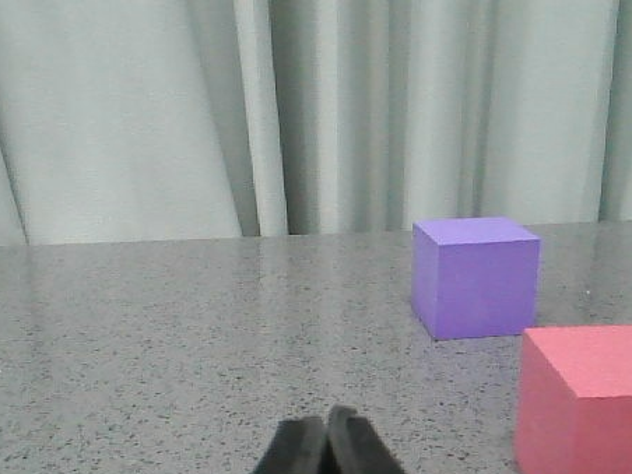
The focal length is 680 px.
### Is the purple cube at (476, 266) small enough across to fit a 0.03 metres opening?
No.

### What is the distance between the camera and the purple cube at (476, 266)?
Around 397 millimetres.

